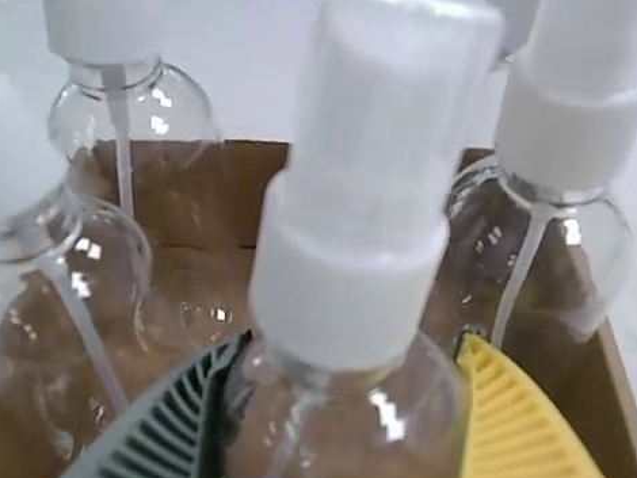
The real-world distance between the point at (x=332, y=410) and the point at (x=129, y=466) is approximately 30 mm.
The real-world distance between the point at (x=336, y=470) and the point at (x=164, y=412) is approximately 28 mm.
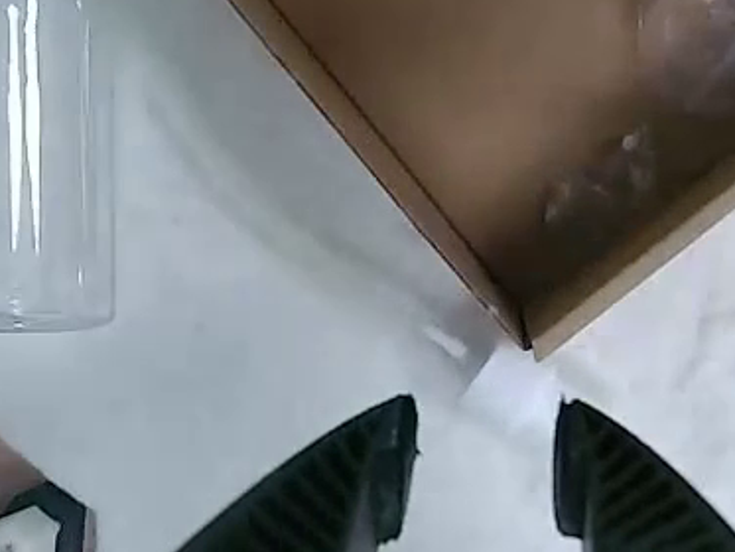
The real-world distance between the point at (x=332, y=113) and the point at (x=694, y=253) is approximately 104 mm.
The real-world distance between the point at (x=582, y=117) and the point at (x=399, y=414) is approximately 135 mm.
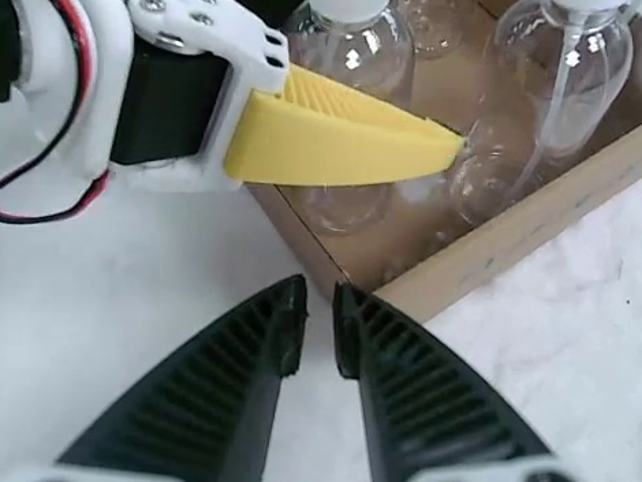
The real-world distance between the point at (x=448, y=273) and the bottle near (x=357, y=21) is approximately 94 mm.
The real-world distance between the point at (x=11, y=41) and the point at (x=521, y=275) is approximately 200 mm.
